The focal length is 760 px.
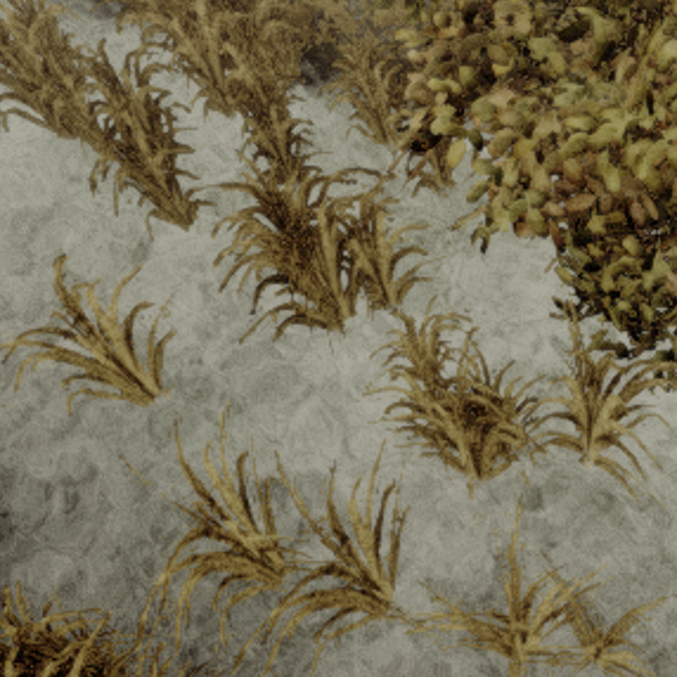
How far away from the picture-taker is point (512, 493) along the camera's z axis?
532 centimetres

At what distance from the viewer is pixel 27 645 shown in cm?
438

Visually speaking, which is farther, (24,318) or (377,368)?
(24,318)

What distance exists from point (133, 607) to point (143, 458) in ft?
3.29

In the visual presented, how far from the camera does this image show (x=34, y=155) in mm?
7841

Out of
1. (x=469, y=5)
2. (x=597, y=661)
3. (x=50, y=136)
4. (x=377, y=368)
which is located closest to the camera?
(x=469, y=5)

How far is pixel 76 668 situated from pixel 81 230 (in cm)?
424

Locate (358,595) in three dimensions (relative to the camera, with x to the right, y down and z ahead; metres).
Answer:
(0.14, 1.33, 4.45)

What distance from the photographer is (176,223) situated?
257 inches

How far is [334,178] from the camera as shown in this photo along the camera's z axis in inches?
182

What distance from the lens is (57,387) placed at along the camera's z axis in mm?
6529

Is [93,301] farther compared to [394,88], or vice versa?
[394,88]

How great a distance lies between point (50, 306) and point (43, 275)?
0.36 meters

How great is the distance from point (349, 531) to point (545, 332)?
6.59 feet

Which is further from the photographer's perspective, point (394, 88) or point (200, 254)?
point (200, 254)

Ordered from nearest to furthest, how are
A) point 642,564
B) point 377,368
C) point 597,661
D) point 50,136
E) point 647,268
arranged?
point 647,268 < point 597,661 < point 642,564 < point 377,368 < point 50,136

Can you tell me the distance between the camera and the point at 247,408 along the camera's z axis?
19.9 feet

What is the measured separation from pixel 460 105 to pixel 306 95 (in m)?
3.38

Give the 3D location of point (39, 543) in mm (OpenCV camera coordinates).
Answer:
(-2073, 1352, 5974)

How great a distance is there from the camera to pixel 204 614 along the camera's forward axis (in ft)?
18.0

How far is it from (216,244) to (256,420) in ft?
5.62

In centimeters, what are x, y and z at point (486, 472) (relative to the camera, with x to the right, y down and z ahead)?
(98, 82, 510)

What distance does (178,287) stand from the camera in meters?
6.71
